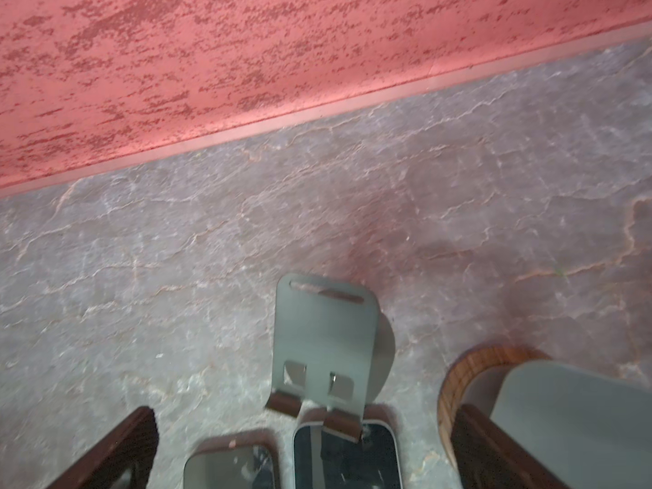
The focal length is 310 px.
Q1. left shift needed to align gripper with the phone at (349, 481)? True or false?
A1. false

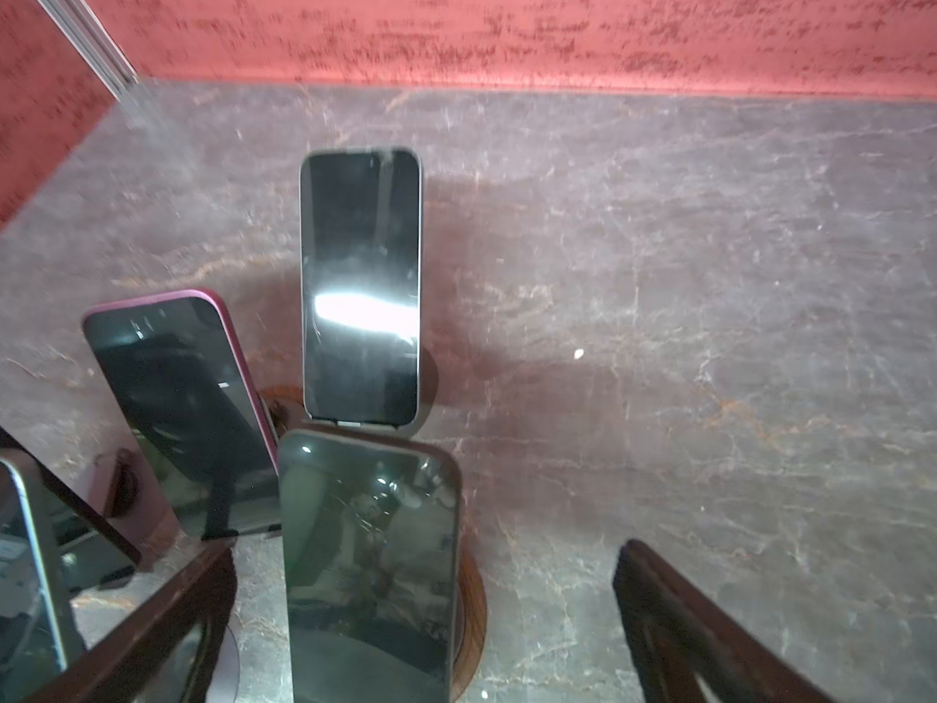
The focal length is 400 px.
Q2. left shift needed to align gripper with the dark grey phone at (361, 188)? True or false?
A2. true

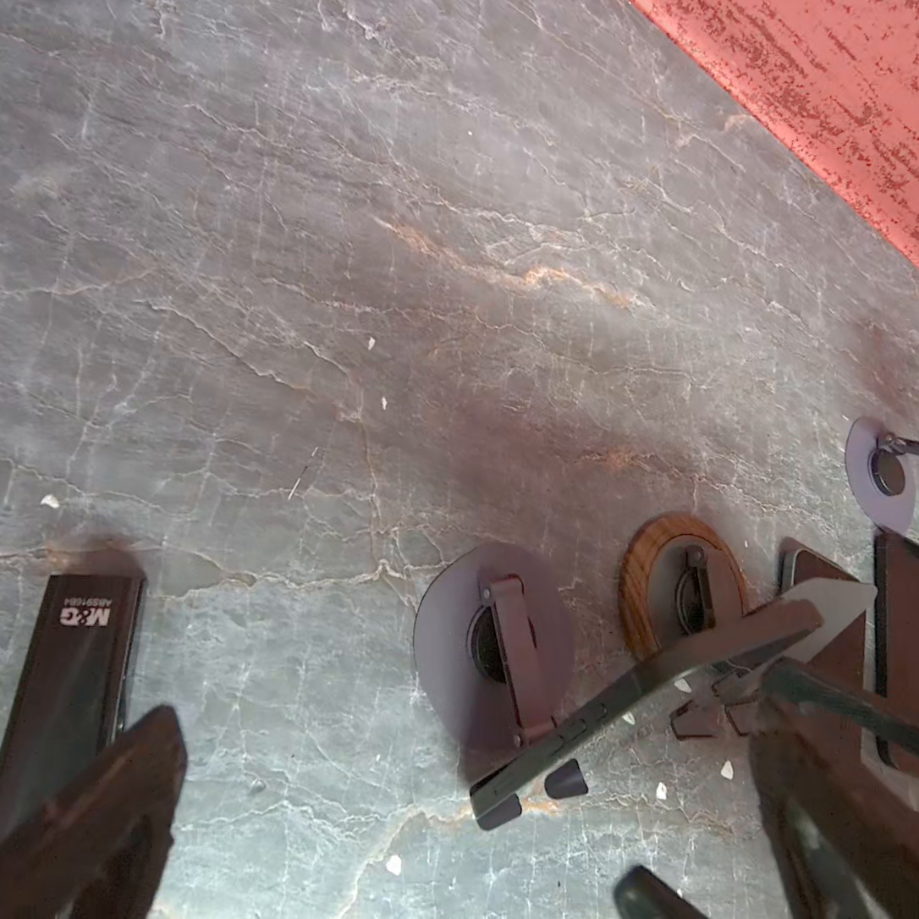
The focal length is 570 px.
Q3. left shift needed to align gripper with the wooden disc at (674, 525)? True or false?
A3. false

